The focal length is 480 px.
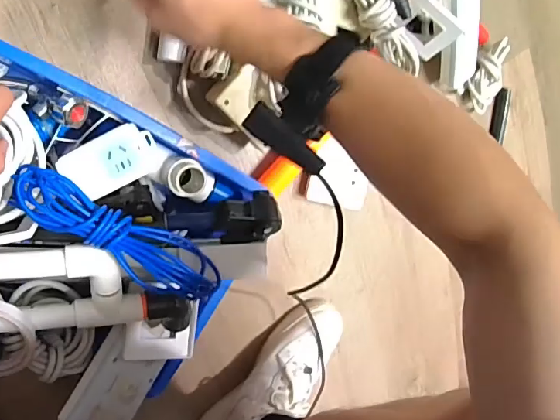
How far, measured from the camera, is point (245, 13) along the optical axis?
0.346 meters

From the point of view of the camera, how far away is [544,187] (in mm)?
917

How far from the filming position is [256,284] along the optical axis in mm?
660

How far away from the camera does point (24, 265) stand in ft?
1.317

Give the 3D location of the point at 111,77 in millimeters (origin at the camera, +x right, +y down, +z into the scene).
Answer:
(-185, -154, 504)

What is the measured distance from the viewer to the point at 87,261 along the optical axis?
0.393 m

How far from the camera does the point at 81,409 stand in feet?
1.439

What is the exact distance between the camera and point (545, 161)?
90.3 cm

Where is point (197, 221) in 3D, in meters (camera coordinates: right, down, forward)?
(-0.088, 0.012, 0.501)

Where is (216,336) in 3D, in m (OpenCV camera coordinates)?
(-0.086, 0.179, 0.659)

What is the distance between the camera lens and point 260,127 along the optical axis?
0.354 meters

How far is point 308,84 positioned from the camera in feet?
1.072
